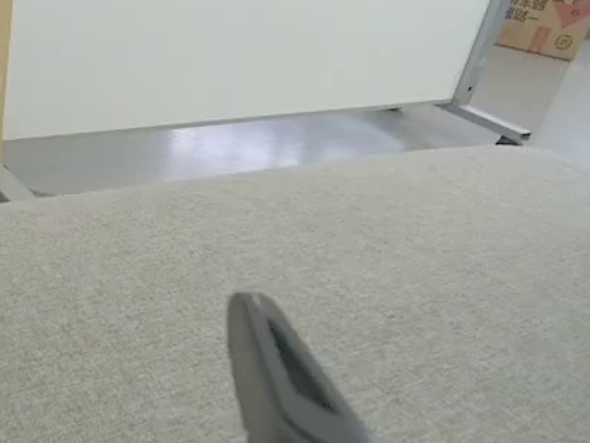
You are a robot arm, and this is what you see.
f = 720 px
nearer of the spot at (80, 112) and the spot at (581, 253)	The spot at (581, 253)
depth to the spot at (399, 221)	0.41 meters
deeper of the spot at (286, 365) and the spot at (271, 36)	The spot at (271, 36)
the spot at (140, 136) z distance from camera	1.26 meters
range the spot at (140, 136) to the spot at (286, 365)	1.21 meters
measured depth of the spot at (584, 364)	0.32 meters
